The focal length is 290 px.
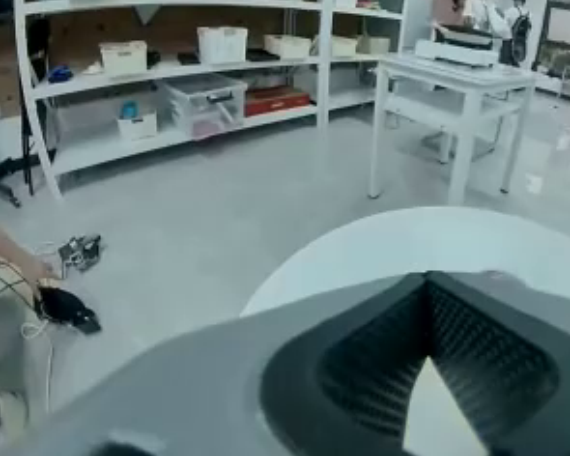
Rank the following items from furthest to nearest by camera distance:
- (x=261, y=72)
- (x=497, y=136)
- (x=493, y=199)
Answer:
(x=261, y=72) → (x=497, y=136) → (x=493, y=199)

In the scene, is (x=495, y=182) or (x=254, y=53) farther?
(x=254, y=53)

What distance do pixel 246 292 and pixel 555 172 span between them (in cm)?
223.3

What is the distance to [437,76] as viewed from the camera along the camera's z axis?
34.31 inches

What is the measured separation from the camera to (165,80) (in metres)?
1.961

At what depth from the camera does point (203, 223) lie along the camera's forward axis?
61.49 inches

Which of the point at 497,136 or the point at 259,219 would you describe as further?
the point at 497,136

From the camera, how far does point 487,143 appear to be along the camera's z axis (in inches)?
79.06

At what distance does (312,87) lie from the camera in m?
2.704

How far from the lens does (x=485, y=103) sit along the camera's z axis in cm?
115.4

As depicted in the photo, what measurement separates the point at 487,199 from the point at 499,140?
1103 mm

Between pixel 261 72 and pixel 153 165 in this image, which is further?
pixel 261 72

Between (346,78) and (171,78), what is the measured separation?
1.776 metres

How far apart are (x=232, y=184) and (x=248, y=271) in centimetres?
66.7

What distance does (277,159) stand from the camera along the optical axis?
2016mm

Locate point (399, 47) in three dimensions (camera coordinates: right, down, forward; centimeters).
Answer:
(104.5, -182.4, 243.8)

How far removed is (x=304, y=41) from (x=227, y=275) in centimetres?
168.8

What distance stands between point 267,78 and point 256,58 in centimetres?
70.6

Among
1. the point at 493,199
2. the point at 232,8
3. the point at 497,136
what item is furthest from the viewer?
the point at 232,8

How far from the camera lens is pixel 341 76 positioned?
2.786 m

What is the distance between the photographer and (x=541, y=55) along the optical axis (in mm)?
3246

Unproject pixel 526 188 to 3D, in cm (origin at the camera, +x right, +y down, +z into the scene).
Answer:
(153.5, -16.7, 146.9)

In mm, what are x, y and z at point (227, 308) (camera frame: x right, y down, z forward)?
(-217, 293, 1187)
